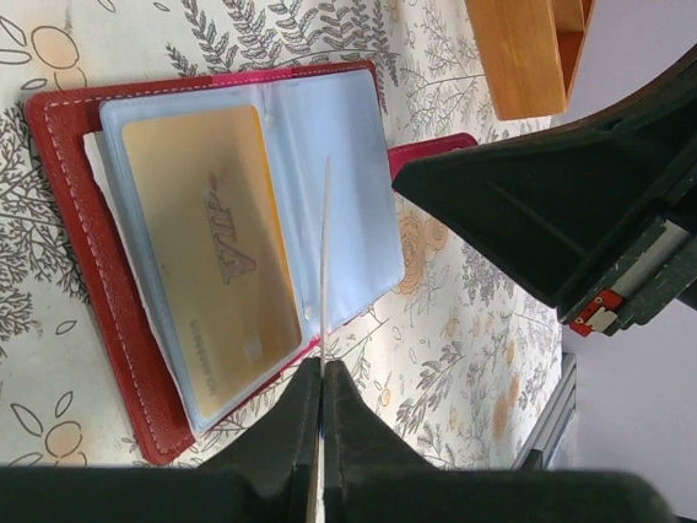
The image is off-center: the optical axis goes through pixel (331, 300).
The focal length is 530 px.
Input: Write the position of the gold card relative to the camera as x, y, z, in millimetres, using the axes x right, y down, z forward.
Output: (-37, -37, 150)
